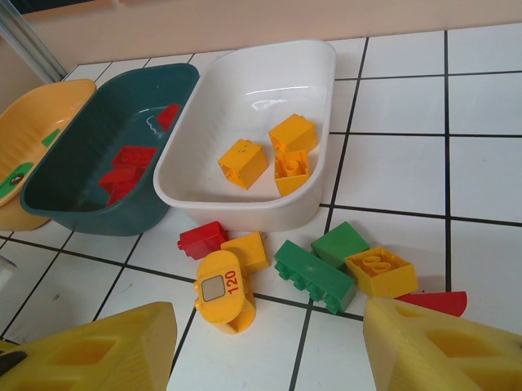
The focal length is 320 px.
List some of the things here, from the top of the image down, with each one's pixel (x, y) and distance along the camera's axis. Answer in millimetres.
- white plastic bin: [246, 92], 439 mm
- red toy block: [165, 118], 419 mm
- orange plastic bin: [28, 128], 513 mm
- yellow toy block: [296, 133], 336 mm
- red toy block: [132, 155], 402 mm
- yellow toy block: [243, 164], 330 mm
- yellow toy block: [291, 169], 307 mm
- red toy block: [131, 175], 366 mm
- dark green plastic bin: [64, 188], 394 mm
- green toy block: [342, 241], 271 mm
- red toy block: [198, 243], 293 mm
- yellow toy block: [249, 249], 290 mm
- yellow toy block: [377, 271], 223 mm
- green toy block: [322, 281], 240 mm
- yellow toy block: [225, 300], 251 mm
- red toy block: [452, 303], 207 mm

